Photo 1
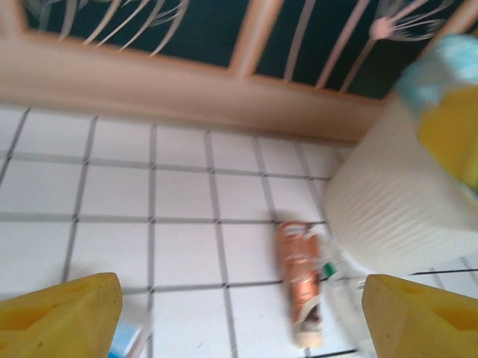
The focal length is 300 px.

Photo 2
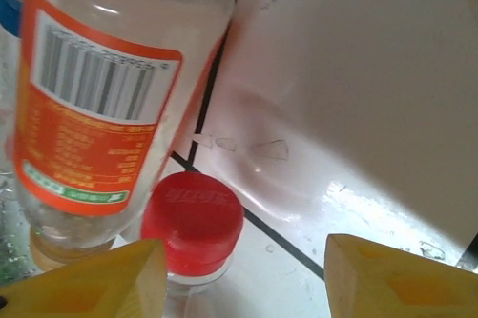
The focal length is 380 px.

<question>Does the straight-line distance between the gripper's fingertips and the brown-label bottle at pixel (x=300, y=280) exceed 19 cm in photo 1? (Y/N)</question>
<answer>Y.</answer>
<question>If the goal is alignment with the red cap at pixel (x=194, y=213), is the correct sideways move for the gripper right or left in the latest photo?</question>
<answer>Left.</answer>
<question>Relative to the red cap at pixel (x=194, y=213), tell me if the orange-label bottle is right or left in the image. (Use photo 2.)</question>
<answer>Left.</answer>
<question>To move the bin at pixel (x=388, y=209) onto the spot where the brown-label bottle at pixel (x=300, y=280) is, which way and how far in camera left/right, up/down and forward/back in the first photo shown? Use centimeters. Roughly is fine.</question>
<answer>14 cm left; 9 cm down; 3 cm back.</answer>
